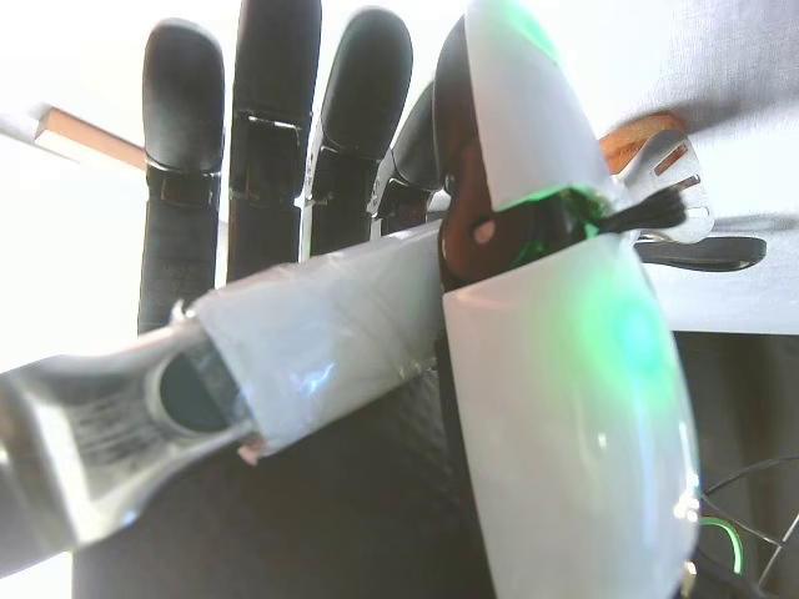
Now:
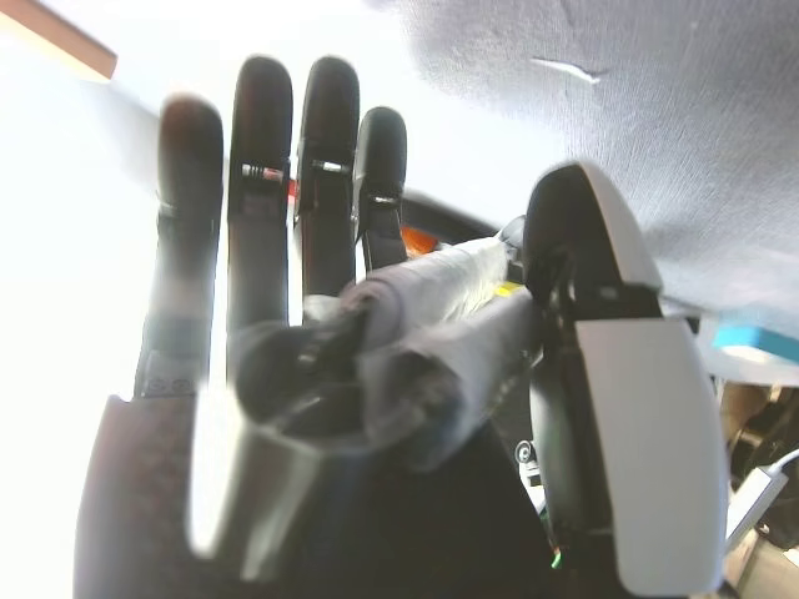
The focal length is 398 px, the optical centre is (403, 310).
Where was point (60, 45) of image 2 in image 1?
[83, 143]
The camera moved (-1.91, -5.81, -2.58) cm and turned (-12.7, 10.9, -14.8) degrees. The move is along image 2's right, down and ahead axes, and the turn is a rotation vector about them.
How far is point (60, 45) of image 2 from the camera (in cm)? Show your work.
Match in image 1: (83, 143)
Lens distortion: too large to triangulate
Depth ≈ 17.4 cm
